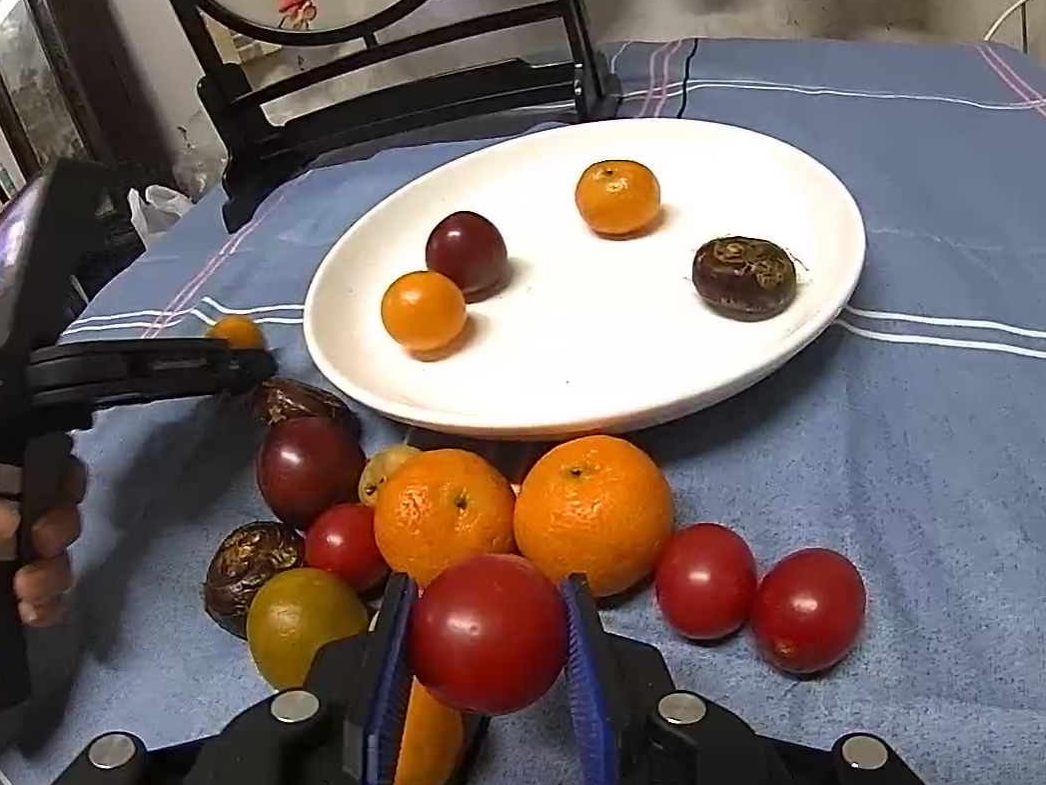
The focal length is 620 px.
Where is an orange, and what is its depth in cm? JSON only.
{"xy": [594, 506], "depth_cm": 15.6}
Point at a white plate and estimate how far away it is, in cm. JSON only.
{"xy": [599, 335], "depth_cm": 24.6}
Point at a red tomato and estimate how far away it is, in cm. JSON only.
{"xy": [489, 641], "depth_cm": 10.3}
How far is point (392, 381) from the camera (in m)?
0.25
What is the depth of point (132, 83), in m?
1.25
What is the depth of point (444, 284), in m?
0.25
